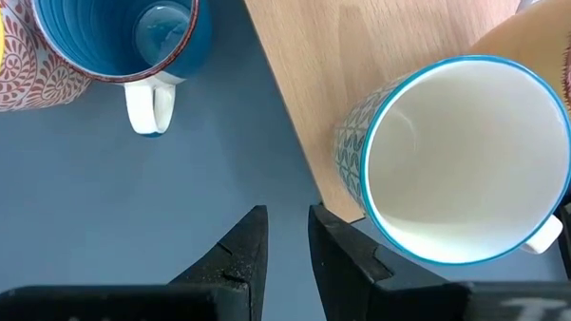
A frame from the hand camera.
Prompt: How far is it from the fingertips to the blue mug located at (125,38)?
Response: 21.4 cm

